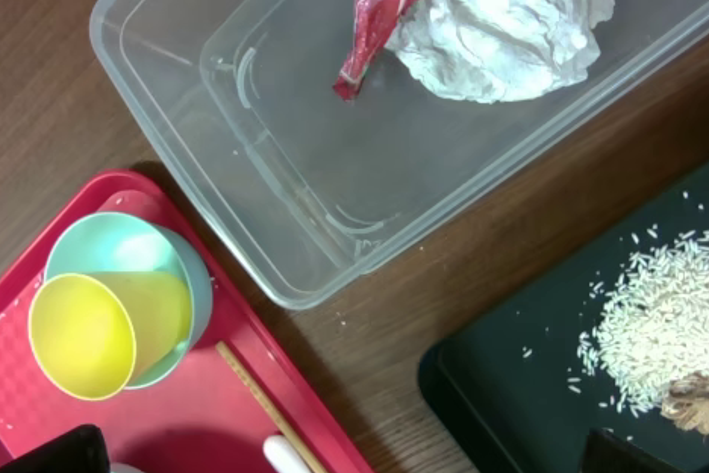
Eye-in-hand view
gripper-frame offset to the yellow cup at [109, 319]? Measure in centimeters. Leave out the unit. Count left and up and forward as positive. (15, -8, 19)
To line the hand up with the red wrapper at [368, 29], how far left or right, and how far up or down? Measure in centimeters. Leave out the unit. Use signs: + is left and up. (-1, 8)
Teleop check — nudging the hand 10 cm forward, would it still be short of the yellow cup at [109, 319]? Yes.
